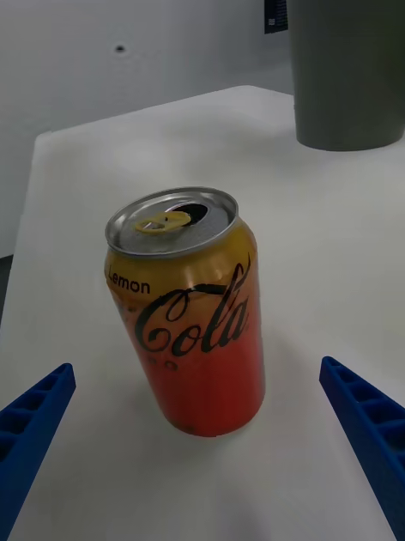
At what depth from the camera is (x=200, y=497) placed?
15.8 cm

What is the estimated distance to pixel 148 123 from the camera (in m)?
0.801

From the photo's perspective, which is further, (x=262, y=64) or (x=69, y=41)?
(x=262, y=64)

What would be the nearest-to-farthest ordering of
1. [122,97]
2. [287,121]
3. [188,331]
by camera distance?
[188,331], [287,121], [122,97]

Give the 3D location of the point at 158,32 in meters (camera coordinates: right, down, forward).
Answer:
(-0.172, -0.928, 1.301)

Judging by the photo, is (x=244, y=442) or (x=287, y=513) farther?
(x=244, y=442)

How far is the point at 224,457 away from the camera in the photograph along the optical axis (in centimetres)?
17.2

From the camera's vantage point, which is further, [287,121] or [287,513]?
[287,121]

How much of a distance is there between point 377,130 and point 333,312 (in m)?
0.339

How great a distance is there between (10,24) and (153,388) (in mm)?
1501

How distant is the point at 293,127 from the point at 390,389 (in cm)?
53.1

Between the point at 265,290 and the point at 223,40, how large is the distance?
1479mm

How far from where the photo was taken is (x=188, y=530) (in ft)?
0.487

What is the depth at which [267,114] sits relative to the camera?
0.706 m

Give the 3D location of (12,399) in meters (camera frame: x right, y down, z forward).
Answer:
(-0.125, 0.085, 0.218)

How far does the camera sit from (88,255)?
350 mm

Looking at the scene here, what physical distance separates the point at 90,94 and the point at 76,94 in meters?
0.053

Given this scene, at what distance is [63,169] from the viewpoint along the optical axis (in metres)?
0.600

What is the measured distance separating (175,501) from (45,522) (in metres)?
0.063

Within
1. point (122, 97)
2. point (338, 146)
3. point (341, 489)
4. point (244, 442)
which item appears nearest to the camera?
point (341, 489)

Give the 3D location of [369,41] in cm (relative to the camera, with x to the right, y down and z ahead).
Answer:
(19.5, -26.7, 39.2)

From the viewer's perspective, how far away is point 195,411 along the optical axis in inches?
6.61

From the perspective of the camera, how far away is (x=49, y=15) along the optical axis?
118.0 cm
